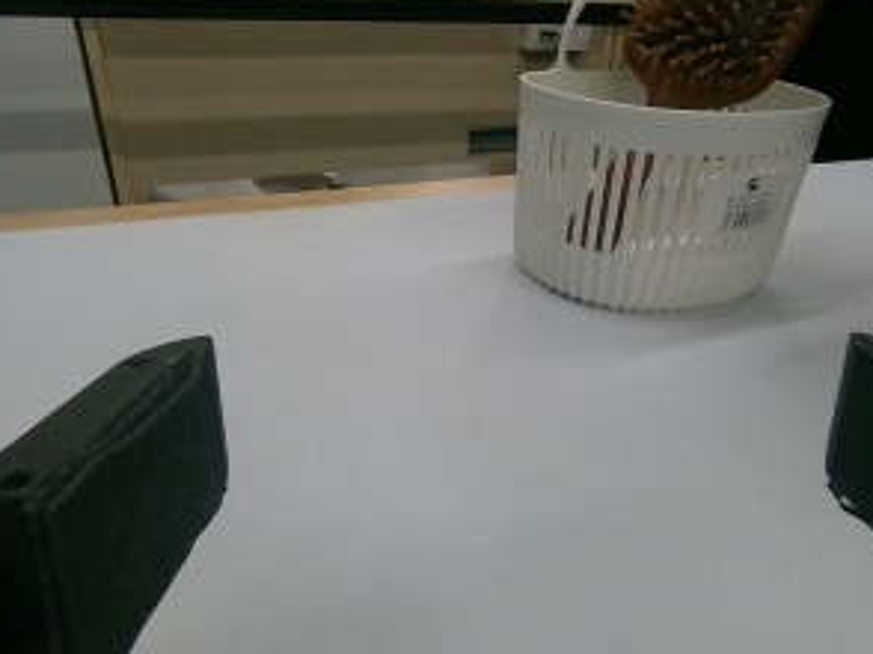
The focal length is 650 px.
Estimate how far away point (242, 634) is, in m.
0.164
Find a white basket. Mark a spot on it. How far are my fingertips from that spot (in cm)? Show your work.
Where the fingertips would meet: at (510, 364), depth: about 11.4 cm
White basket: at (657, 188), depth: about 29.0 cm
Ahead = object depth - fingertip depth = 29.0 - 11.4 = 17.6 cm
Right of the fingertips: about 8.1 cm
Down from the fingertips: about -6.7 cm
Straight-line distance = sqrt(ahead^2 + right^2 + down^2) = sqrt(17.6^2 + 8.1^2 + (-6.7)^2) = 20.5 cm
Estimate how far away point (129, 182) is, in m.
1.334
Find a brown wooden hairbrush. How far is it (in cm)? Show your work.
Location: (723, 16)
Edges: (628, 37), (803, 37)
Apparent size = 803 - 628 = 175 px
True size: about 8.0 cm
Distance from the camera = focal length * true size / apparent size = 650 * 8.0 / 175 = 29.7 cm
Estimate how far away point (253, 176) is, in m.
1.440
